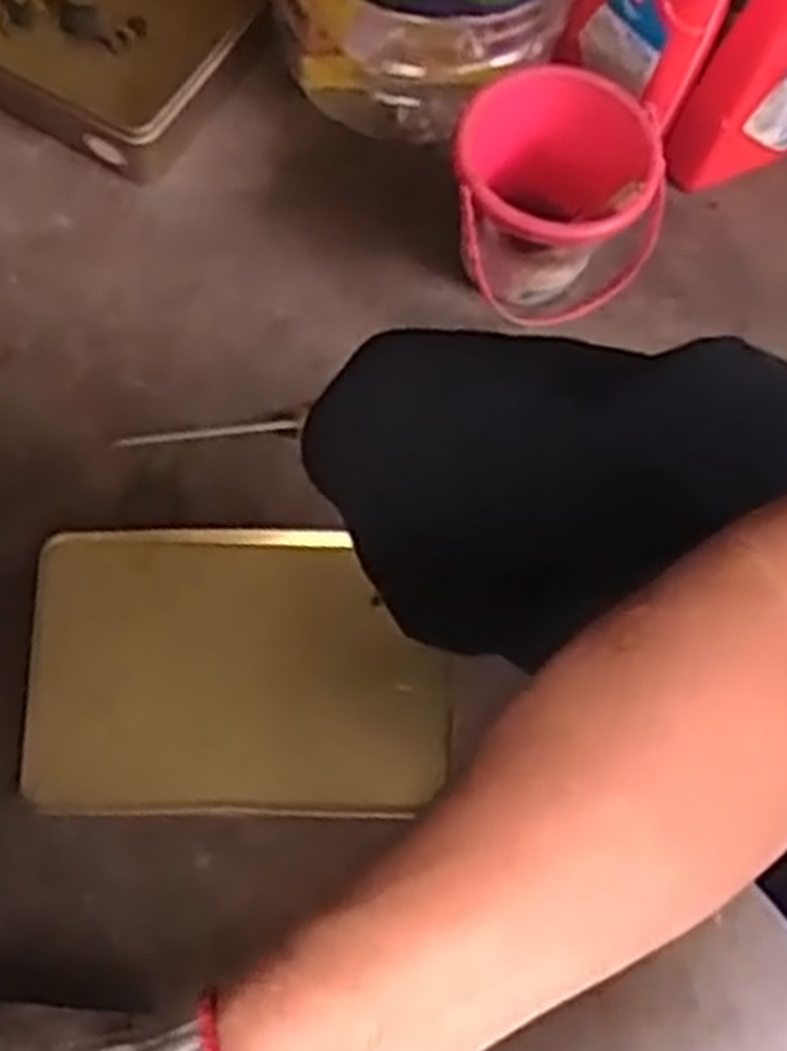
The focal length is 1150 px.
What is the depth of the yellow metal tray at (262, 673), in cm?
83.2
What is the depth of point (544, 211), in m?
0.830
